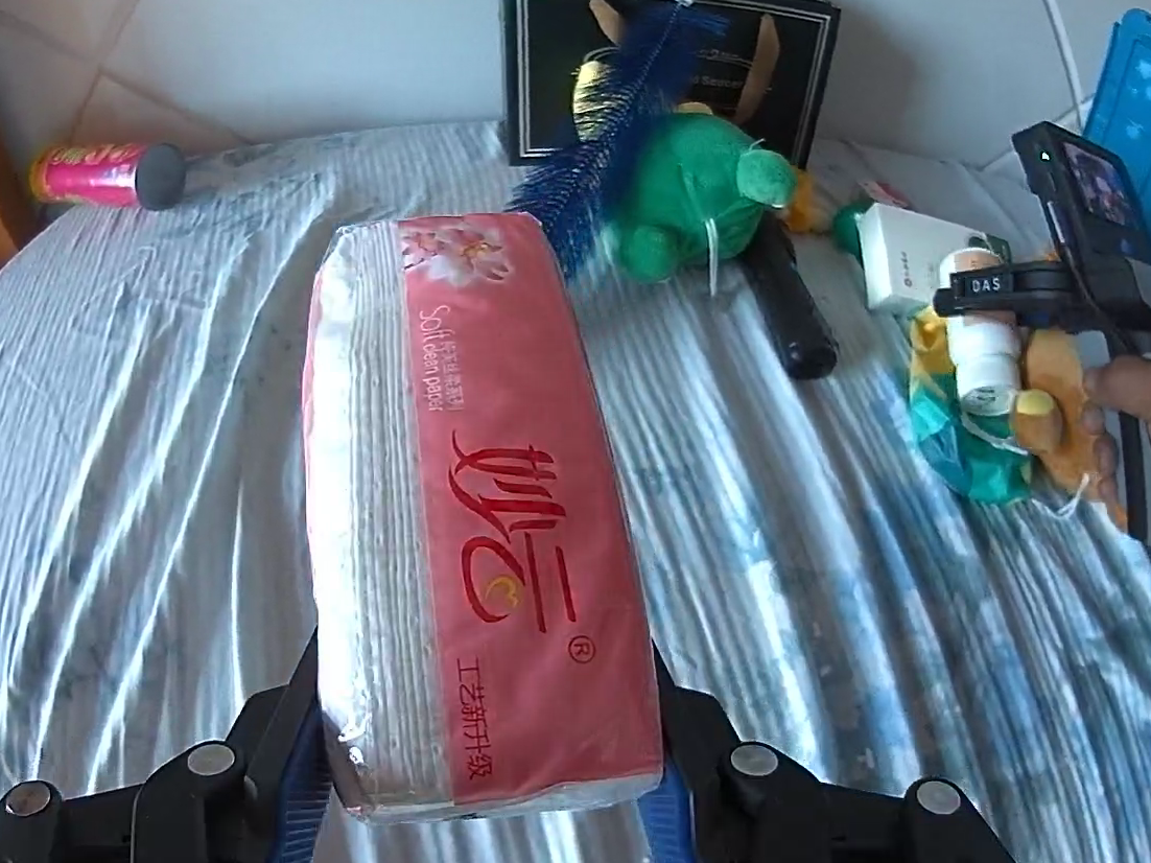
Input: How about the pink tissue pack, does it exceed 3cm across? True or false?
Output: true
